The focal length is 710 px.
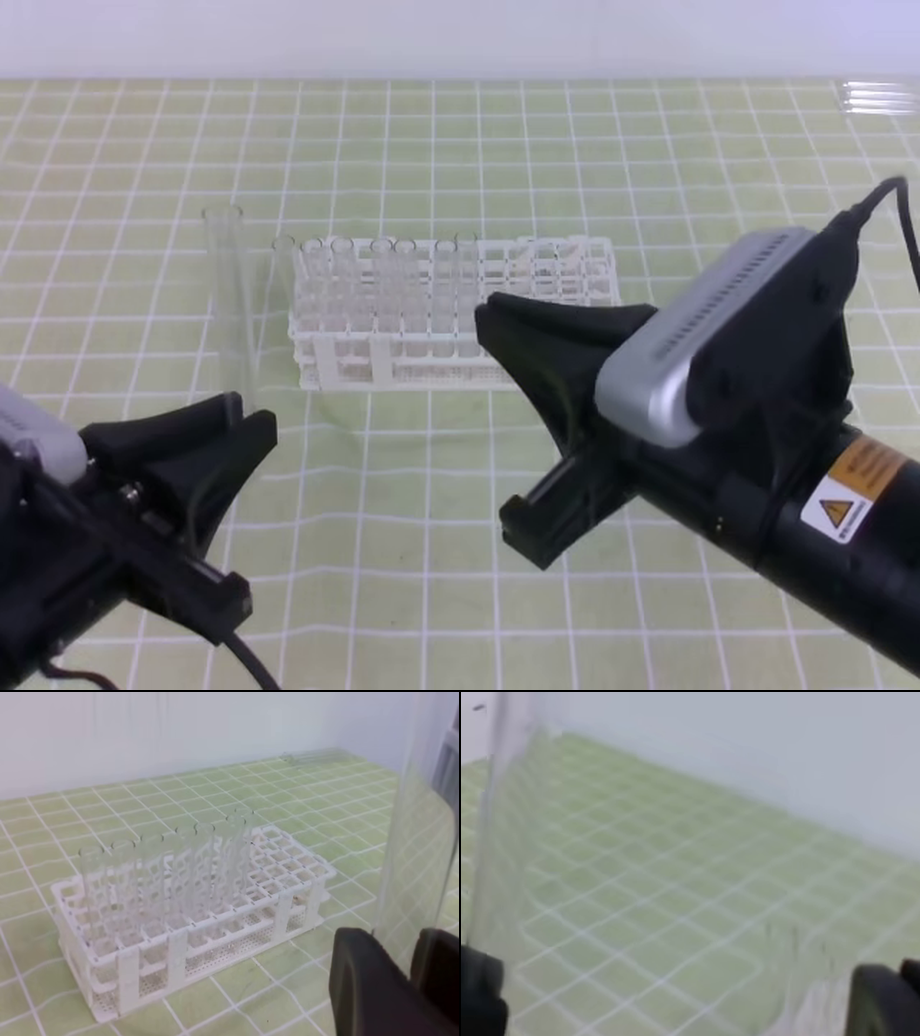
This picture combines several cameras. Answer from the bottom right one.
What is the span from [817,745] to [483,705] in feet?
2.266

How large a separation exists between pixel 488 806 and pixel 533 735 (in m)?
0.277

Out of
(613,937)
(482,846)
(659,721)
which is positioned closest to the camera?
(613,937)

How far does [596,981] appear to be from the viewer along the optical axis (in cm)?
57.0

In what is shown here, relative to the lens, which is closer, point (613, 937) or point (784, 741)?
point (613, 937)

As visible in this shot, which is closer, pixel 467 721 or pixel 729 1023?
pixel 729 1023

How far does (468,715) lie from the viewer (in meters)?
1.217

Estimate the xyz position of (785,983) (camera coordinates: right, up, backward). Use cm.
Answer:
(7.6, -9.7, -58.7)

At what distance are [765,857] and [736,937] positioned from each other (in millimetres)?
161

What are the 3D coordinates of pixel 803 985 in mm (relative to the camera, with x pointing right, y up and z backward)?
(90, -98, -588)

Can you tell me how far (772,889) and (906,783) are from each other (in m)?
0.187

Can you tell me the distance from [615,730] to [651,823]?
0.261 meters

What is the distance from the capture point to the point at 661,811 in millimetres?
863

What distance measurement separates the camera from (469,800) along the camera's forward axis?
2.831ft

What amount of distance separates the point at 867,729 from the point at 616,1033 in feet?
1.448

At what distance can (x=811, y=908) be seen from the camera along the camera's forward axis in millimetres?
689

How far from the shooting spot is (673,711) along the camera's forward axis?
95.4cm

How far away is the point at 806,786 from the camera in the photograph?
85.3 cm

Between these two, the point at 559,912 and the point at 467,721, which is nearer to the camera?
the point at 559,912

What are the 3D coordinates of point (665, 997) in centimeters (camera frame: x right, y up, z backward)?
(-1.9, -10.4, -56.0)

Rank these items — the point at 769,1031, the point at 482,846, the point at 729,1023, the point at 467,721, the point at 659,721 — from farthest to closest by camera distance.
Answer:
the point at 467,721
the point at 659,721
the point at 482,846
the point at 729,1023
the point at 769,1031

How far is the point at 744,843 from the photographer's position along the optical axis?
80.2 centimetres

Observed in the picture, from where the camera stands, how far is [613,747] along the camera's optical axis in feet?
3.431
